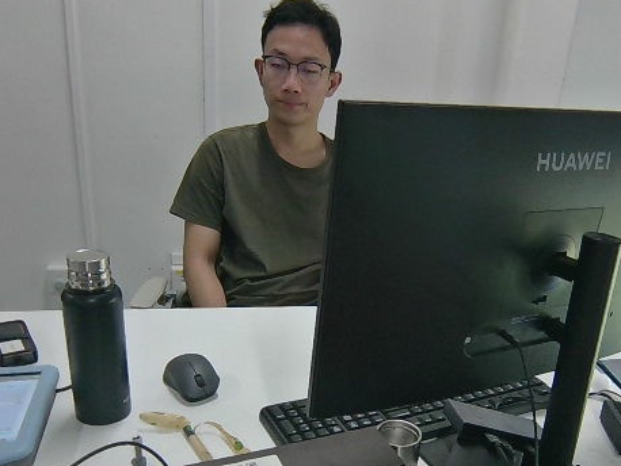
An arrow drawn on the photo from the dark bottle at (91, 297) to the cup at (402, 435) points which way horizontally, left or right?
right

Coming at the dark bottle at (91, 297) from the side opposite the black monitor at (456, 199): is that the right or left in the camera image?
left

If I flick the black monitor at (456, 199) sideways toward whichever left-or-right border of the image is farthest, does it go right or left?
left

